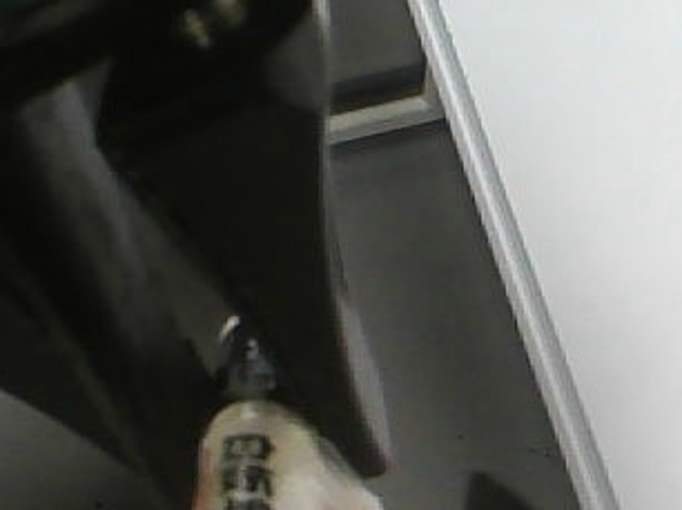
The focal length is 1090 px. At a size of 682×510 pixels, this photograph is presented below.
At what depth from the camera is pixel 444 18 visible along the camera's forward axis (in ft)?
1.772

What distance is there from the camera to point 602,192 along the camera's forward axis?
45.7 cm

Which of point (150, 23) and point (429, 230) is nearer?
point (150, 23)

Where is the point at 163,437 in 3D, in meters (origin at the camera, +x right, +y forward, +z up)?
(-0.025, 0.153, -0.026)

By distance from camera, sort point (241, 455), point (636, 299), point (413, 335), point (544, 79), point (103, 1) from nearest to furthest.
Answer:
point (103, 1) → point (241, 455) → point (636, 299) → point (544, 79) → point (413, 335)

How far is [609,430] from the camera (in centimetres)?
44.8

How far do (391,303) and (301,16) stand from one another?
1.071 metres

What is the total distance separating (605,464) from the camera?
449 millimetres

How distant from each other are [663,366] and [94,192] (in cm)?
33.7

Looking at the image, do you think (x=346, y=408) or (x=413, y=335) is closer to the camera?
(x=346, y=408)

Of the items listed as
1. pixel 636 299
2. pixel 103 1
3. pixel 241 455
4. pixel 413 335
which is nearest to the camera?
pixel 103 1

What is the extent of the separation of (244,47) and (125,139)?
1.6cm

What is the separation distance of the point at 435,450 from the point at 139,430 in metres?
0.988

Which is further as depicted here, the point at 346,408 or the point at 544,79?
the point at 544,79

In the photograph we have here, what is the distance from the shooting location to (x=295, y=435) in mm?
146

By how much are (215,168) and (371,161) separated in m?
1.129

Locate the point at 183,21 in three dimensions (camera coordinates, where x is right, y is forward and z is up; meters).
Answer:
(-0.016, 0.109, 0.023)

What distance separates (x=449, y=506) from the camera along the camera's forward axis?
109.3 centimetres

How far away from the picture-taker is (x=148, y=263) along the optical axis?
140mm

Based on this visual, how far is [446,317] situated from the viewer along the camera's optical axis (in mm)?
1161

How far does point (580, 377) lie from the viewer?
0.463m

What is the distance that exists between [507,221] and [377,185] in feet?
2.407

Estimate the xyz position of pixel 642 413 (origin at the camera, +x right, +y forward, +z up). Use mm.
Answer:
(116, 437, -61)
